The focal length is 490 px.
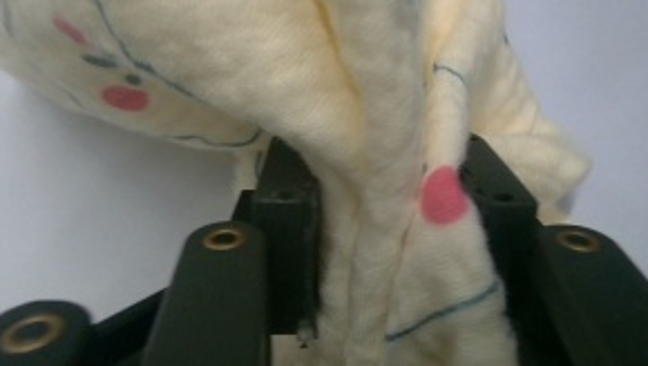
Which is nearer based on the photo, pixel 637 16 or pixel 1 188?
pixel 1 188

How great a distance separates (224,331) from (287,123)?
3.7 cm

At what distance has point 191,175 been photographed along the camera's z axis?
0.14 m

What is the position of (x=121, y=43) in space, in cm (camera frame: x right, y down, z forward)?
(-3.5, -2.4, 8.4)

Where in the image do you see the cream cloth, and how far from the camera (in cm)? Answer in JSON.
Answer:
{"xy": [316, 54], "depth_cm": 8.2}

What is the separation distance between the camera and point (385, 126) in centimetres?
8.1

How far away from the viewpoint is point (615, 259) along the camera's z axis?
69mm

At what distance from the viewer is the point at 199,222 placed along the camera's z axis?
0.13 meters

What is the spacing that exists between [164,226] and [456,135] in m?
0.08

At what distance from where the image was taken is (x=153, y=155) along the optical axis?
0.14m

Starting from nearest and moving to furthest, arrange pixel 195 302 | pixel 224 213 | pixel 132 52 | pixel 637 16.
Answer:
pixel 195 302, pixel 132 52, pixel 224 213, pixel 637 16

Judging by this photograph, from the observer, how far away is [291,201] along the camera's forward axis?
79 mm

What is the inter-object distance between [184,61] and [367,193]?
38mm

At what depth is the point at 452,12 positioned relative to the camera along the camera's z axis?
10.4 cm

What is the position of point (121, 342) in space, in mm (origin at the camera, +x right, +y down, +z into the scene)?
(-28, 22, 68)

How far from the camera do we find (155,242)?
0.13 m

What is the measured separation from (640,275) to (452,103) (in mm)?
44

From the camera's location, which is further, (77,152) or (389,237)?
(77,152)
